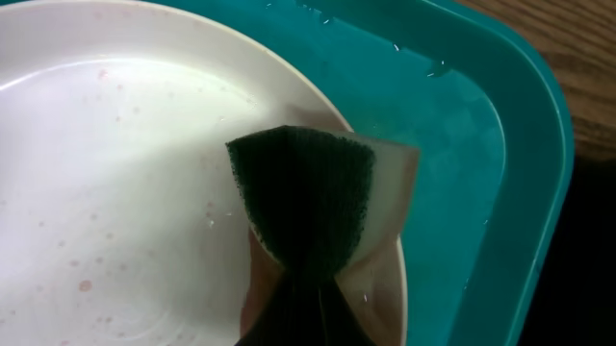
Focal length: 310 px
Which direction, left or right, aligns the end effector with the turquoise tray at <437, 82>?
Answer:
From what I can see, right.
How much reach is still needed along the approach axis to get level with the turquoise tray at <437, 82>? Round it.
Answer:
6 centimeters along the approach axis.
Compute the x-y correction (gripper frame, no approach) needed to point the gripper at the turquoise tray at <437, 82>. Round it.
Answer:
Move the gripper 5 centimeters right and 5 centimeters up.
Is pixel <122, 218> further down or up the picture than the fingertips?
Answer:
Pixel <122, 218> is further up in the picture.
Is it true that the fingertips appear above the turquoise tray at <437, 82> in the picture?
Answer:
No.
